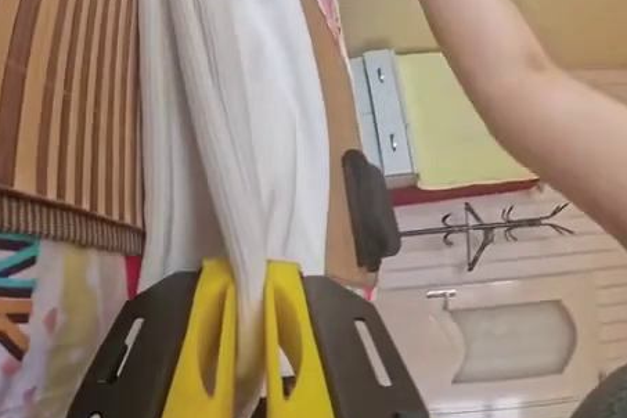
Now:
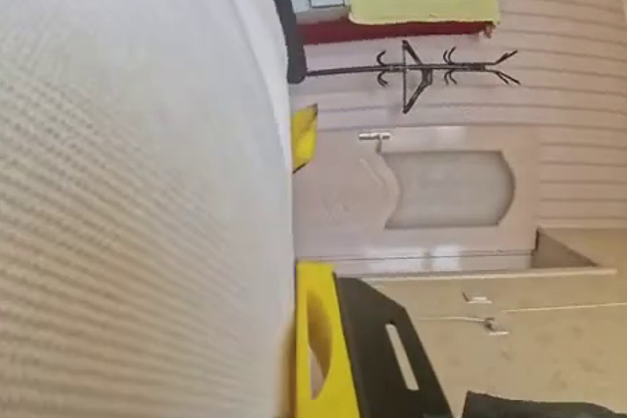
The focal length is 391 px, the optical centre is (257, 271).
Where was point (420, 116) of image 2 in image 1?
[483, 273]
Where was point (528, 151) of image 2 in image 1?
[585, 296]
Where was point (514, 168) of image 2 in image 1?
[573, 314]
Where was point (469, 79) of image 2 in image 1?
[527, 234]
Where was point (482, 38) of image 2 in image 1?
[535, 193]
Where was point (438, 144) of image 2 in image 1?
[500, 298]
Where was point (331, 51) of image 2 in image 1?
[402, 214]
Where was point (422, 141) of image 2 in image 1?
[486, 296]
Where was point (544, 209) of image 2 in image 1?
[605, 351]
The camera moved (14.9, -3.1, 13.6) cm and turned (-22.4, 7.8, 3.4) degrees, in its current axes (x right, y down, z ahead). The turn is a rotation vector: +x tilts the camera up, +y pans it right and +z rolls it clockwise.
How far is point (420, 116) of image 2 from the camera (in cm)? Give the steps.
In image 1: (483, 273)
Lens distortion: too large to triangulate
Depth ~ 285.5 cm
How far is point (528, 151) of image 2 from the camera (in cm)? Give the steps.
In image 1: (585, 296)
Lens distortion: too large to triangulate
Depth ~ 276.1 cm
